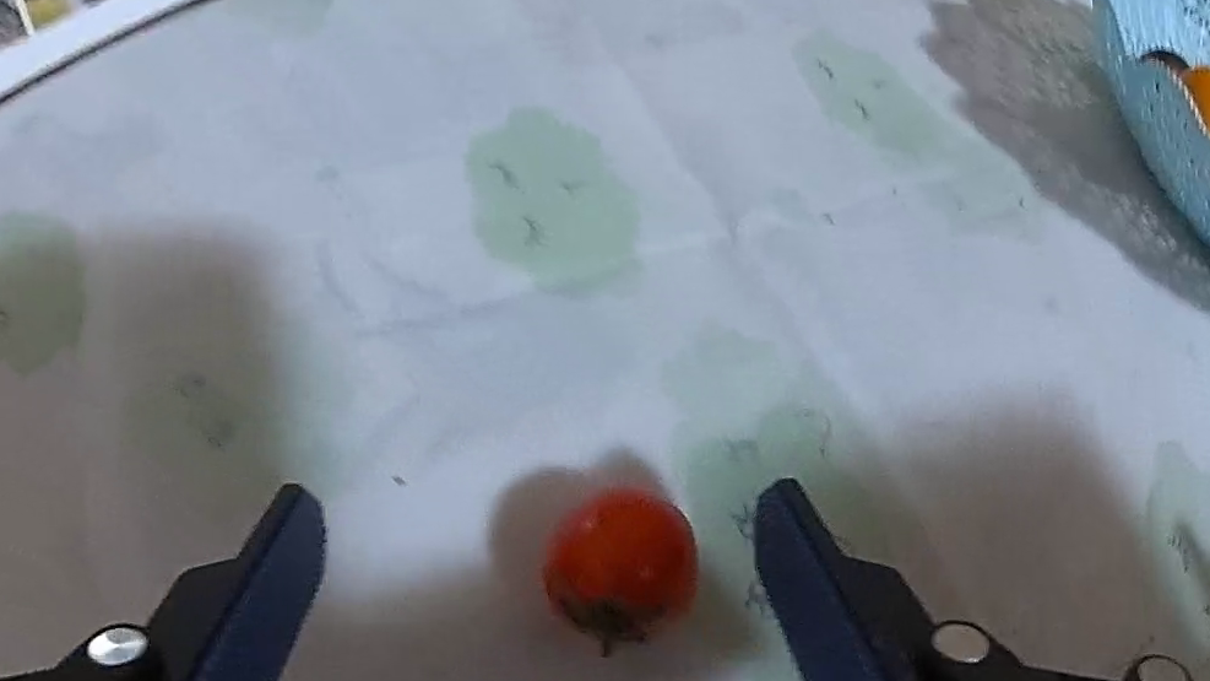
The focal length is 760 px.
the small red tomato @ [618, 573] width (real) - 2.6 cm
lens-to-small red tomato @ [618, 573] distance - 11.7 cm
